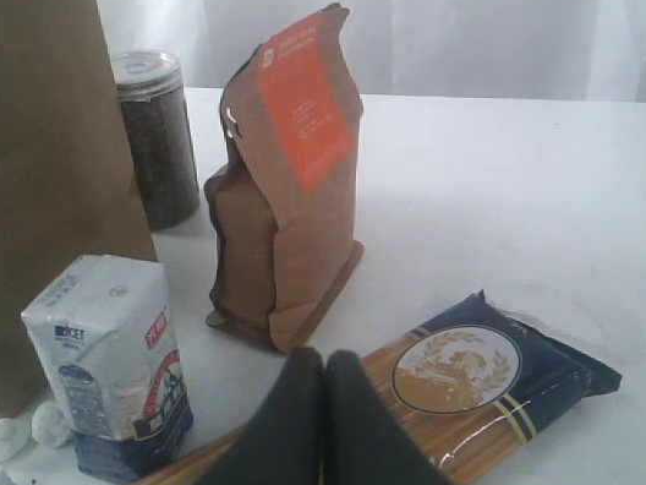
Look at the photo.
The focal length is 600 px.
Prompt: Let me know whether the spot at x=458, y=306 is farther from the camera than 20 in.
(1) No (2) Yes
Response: 1

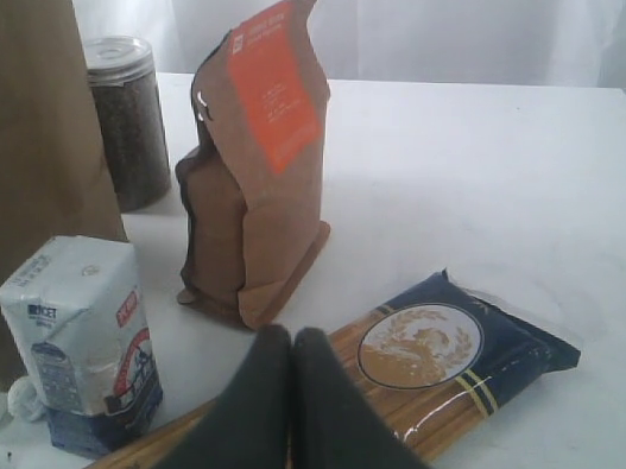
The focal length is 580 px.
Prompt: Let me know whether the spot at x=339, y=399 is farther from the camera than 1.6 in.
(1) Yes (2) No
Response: 1

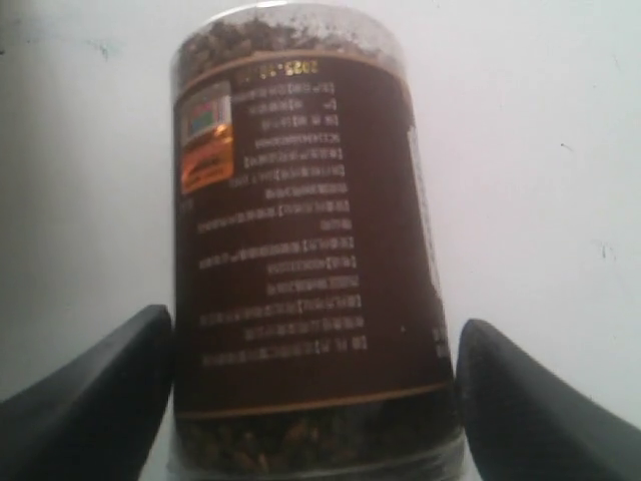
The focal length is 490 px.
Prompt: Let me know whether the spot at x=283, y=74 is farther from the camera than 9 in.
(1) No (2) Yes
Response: 1

